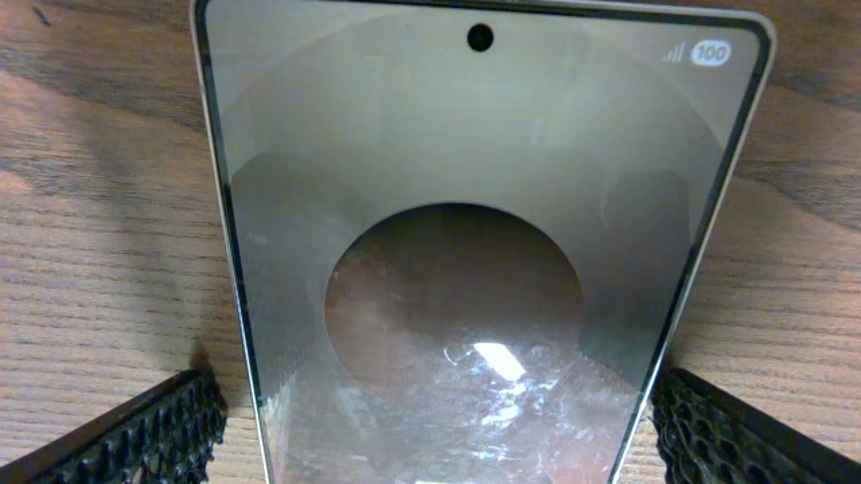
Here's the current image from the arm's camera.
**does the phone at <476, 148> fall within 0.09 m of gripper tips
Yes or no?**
yes

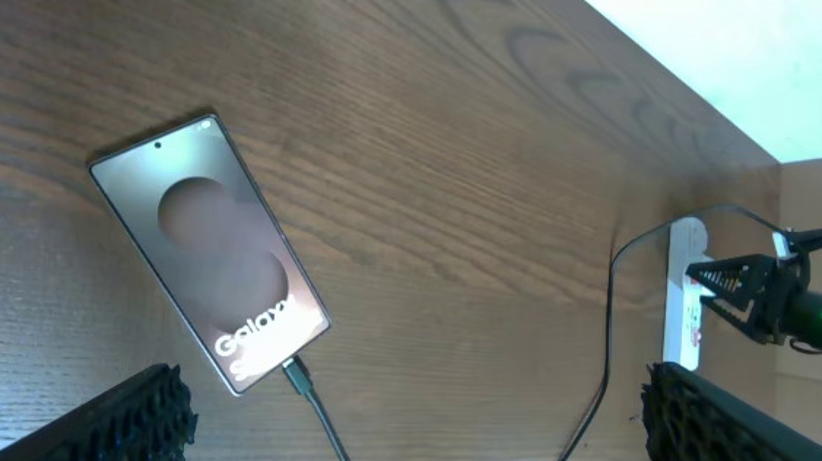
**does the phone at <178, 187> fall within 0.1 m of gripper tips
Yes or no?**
no

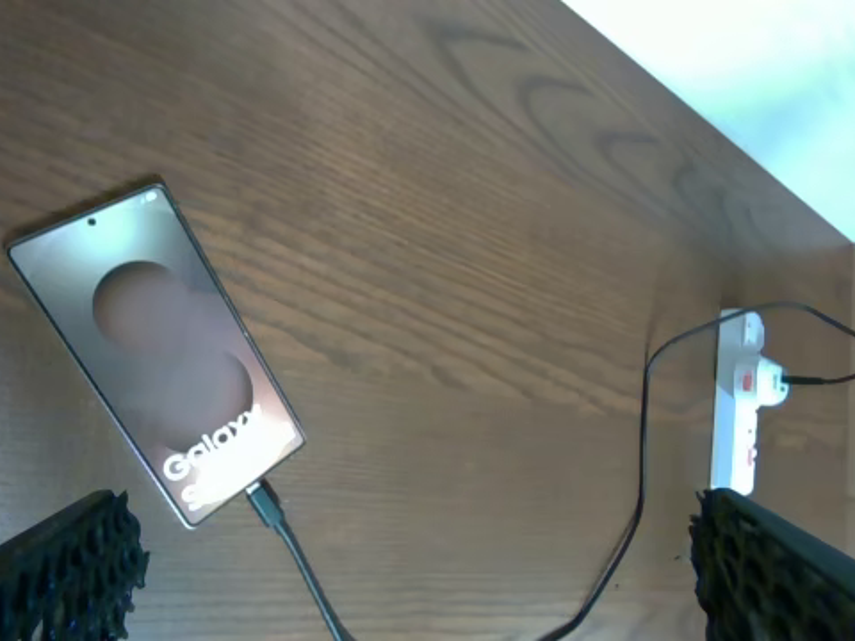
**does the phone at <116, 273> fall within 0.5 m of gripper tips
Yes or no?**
yes

